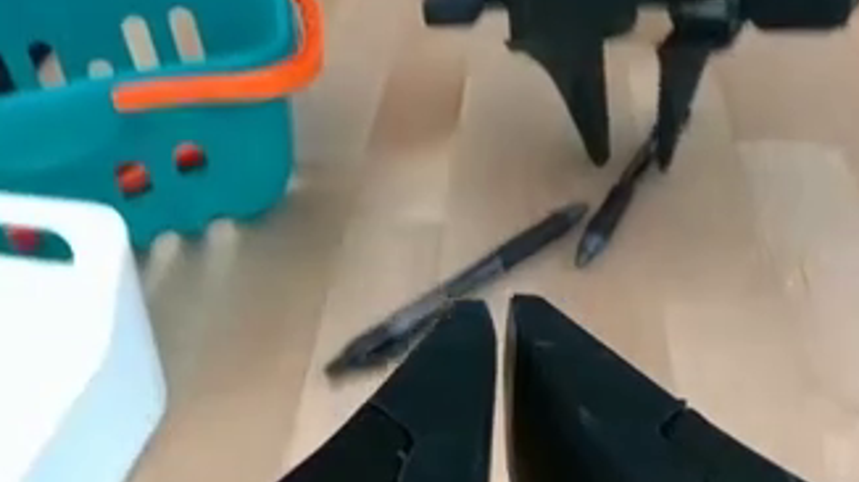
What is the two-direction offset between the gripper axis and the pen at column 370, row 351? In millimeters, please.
29 millimeters to the left, 123 millimeters down.
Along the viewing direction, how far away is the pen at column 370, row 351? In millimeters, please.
344 millimeters.
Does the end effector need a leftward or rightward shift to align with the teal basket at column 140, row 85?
Left.
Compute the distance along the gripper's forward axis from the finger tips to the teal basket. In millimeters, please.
230 millimeters.
